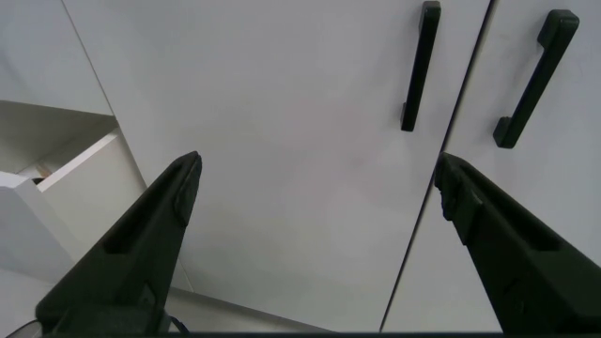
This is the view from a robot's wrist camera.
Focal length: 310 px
### Which is the far one, point (420, 75) or point (366, 236)?
point (366, 236)

### Please tell me the depth of point (414, 221) as seen from the camera. In centimetres, please. Leave out the unit.
33.8

### how far away is point (397, 325) from the camera in this shot
In centimetres, please. Leave out the unit.
49.0

### what is distance of point (300, 170) to the camera
In centimetres, please. Leave out the unit.
35.6

### Determine the distance from point (414, 221) to point (420, 75). In centimetres, please. Leave out the unit.
17.6

### Depth-wise, which is further back, point (218, 144) or point (211, 319)?
point (211, 319)

### If I drew a straight line from point (300, 170) to point (397, 325), how long would it be? In centimetres, please. Leave out the unit.
32.6

